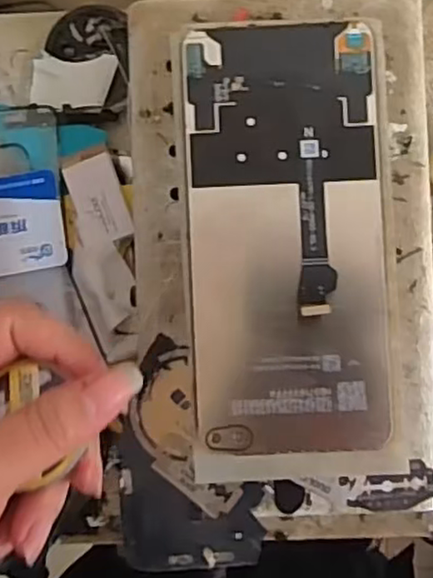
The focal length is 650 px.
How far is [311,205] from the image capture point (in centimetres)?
23.7

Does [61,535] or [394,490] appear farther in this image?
[61,535]

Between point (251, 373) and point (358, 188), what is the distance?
0.08 meters

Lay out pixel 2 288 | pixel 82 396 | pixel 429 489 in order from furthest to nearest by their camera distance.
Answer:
pixel 2 288
pixel 429 489
pixel 82 396

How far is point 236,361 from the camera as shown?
239mm

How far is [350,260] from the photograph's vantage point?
9.31 inches

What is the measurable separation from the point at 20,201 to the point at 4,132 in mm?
42

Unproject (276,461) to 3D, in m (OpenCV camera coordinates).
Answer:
(0.022, 0.064, 0.240)

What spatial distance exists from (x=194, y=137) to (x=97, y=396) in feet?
0.33

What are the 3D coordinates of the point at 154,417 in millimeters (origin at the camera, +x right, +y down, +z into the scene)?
(-28, 58, 299)

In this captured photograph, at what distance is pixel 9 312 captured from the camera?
9.63 inches

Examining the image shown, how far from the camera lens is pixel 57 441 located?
230 millimetres

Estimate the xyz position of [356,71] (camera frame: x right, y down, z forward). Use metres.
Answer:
(0.052, -0.080, 0.235)

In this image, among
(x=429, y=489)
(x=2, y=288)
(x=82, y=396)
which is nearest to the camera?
(x=82, y=396)

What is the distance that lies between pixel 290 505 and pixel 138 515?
0.07 metres

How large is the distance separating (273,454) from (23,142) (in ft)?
0.74

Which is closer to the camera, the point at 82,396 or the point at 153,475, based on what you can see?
the point at 82,396

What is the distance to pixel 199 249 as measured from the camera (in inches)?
9.52

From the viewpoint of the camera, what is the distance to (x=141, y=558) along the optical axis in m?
0.30

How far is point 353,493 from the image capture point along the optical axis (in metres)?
0.29

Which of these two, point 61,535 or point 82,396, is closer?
point 82,396

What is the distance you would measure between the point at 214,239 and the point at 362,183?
59 mm

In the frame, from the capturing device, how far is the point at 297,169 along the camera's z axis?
23.7cm
